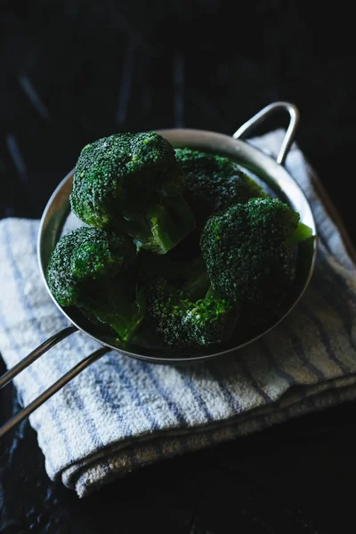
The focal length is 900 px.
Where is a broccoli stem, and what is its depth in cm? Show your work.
Position in the image: (116, 307)
Edge pixels: (89, 288), (139, 324)
Apparent span = √((139 − 89)² + (324 − 288)²) = 62 px
Real span ≈ 3.9 cm
Depth = focal length × real span / apparent span = 900 × 3.9 / 62 = 56.6 cm
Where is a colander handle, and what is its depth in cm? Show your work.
Position in the image: (267, 114)
Edge pixels: (236, 130), (296, 125)
Apparent span = √((296 − 236)² + (130 − 125)²) = 60 px
Real span ≈ 4.5 cm
Depth = focal length × real span / apparent span = 900 × 4.5 / 60 = 67.5 cm
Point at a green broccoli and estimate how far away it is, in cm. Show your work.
Position in the image: (133, 190)
Edge pixels: (83, 149), (188, 234)
Apparent span = √((188 − 83)² + (234 − 149)²) = 135 px
Real span ≈ 8.5 cm
Depth = focal length × real span / apparent span = 900 × 8.5 / 135 = 56.7 cm
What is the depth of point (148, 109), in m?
0.823
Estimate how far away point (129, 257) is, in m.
0.579
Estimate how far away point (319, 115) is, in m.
0.823
